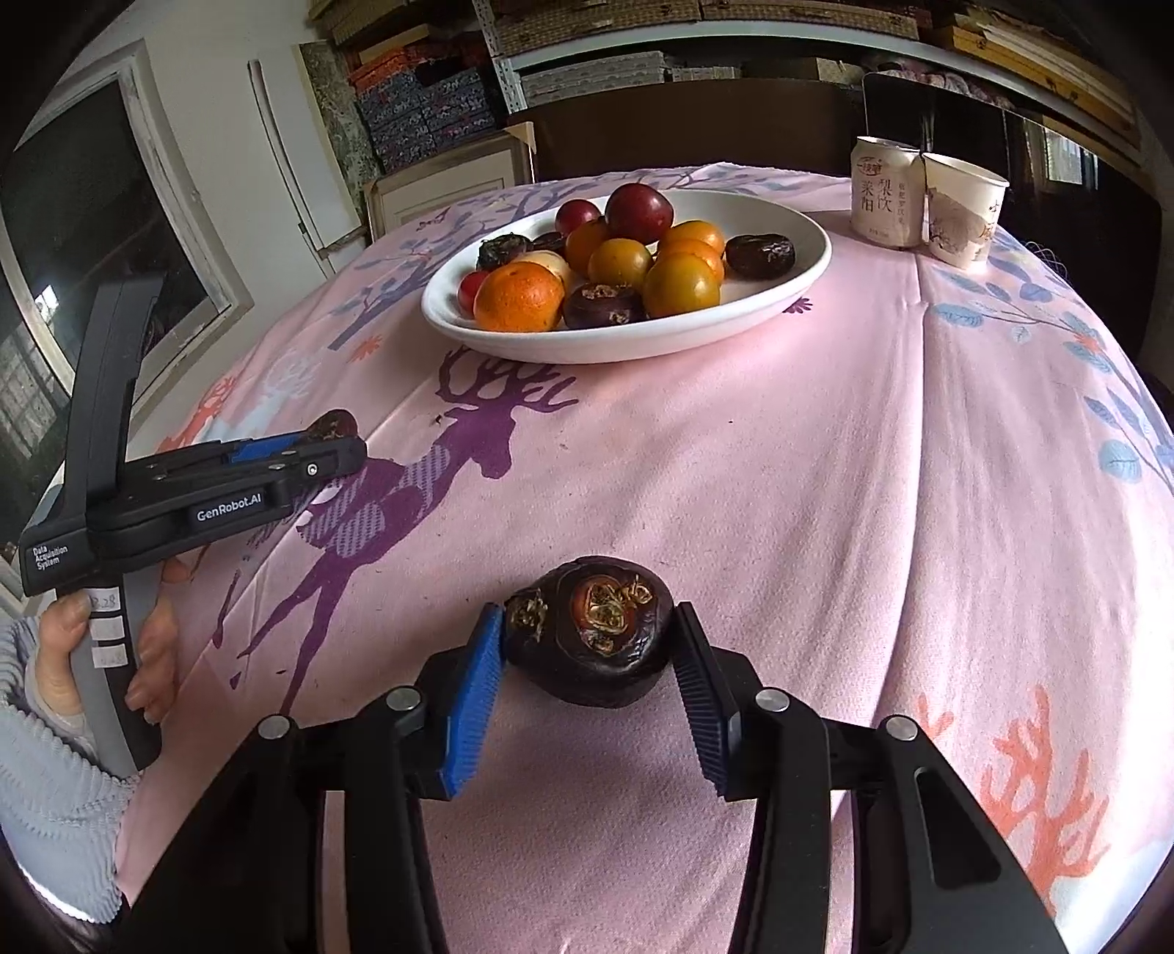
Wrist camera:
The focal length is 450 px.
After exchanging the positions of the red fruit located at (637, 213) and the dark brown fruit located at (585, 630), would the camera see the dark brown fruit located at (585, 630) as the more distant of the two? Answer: Yes
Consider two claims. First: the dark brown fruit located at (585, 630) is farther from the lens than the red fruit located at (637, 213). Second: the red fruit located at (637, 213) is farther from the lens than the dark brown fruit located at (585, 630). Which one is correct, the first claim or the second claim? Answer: The second claim
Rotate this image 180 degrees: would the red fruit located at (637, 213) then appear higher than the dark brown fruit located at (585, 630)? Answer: No
